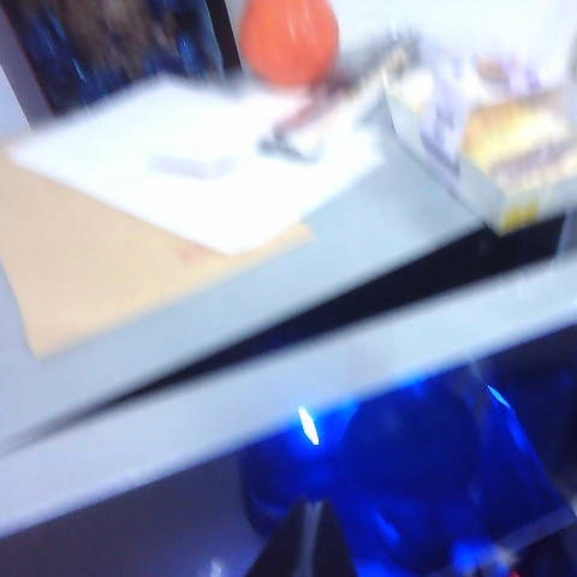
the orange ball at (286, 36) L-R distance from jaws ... Left 5.1 centimeters
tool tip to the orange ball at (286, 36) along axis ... 36.8 centimeters
